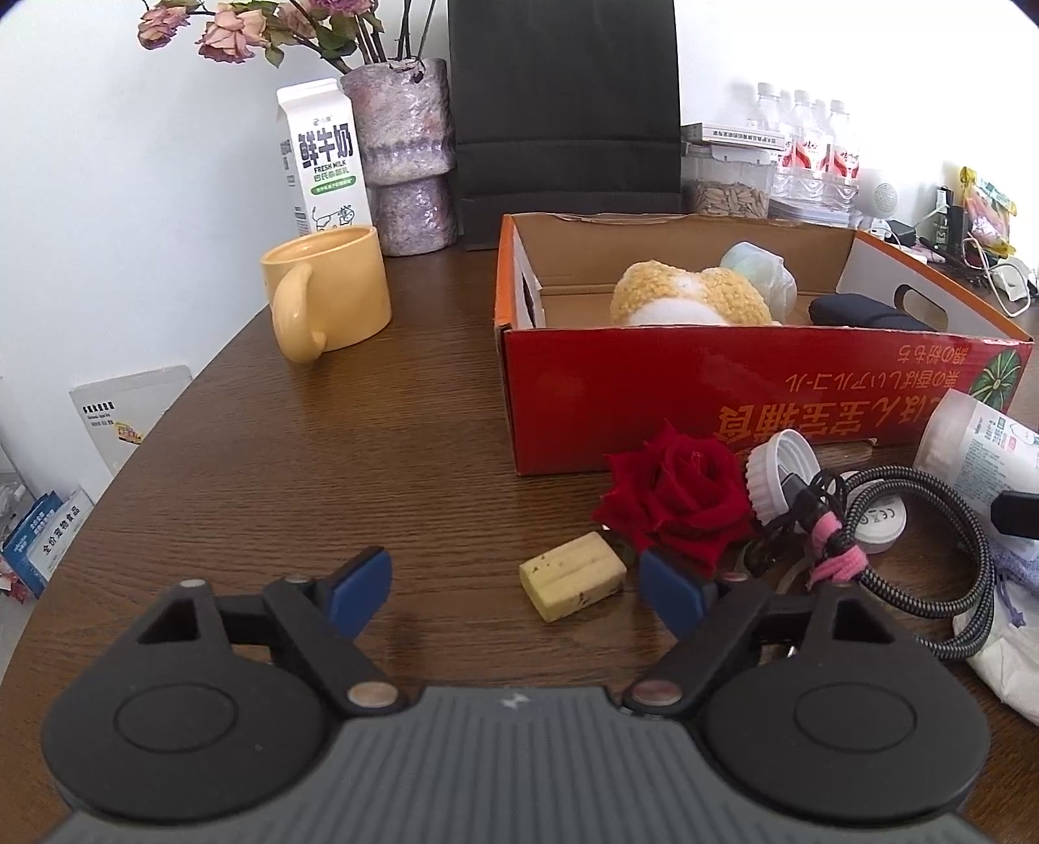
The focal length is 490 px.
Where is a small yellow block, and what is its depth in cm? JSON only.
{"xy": [578, 572], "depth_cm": 15.5}
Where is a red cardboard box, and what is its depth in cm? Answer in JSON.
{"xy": [589, 388], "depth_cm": 18.2}
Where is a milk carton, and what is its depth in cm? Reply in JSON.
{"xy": [319, 150], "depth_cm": 40.7}
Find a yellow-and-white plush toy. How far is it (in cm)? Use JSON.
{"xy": [650, 294], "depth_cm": 24.3}
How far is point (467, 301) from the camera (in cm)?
39.4
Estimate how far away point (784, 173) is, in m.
0.514
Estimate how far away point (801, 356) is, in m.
0.170
